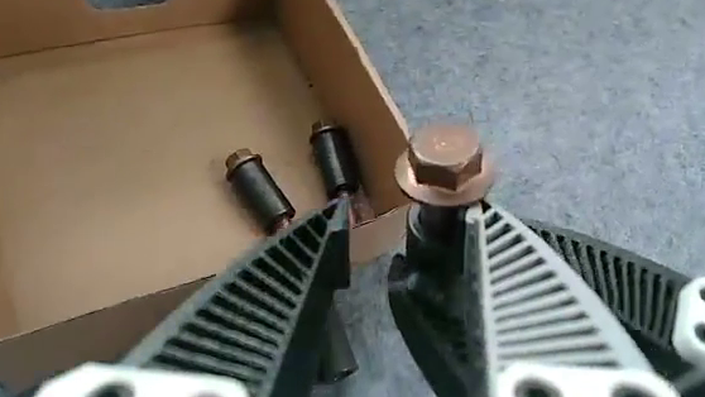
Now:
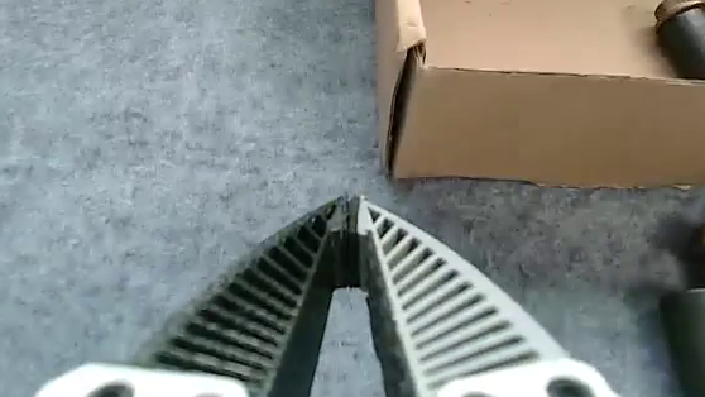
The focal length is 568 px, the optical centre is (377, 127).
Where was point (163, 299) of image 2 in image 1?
out of view
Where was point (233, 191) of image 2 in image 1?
out of view
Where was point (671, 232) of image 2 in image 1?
hidden
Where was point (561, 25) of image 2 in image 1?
[155, 195]
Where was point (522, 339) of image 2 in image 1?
on the gripper
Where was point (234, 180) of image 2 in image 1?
out of view
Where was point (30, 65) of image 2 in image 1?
out of view
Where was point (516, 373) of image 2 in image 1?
on the gripper
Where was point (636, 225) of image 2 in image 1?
hidden
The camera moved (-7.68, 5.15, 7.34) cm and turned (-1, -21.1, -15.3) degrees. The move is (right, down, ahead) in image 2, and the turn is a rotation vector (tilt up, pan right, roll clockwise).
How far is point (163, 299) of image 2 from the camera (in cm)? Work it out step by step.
Same point in image 1: out of view, so can't triangulate
Estimated depth ≈ 15.8 cm
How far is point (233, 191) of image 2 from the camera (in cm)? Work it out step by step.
Same point in image 1: out of view, so can't triangulate
Estimated depth ≈ 17.6 cm
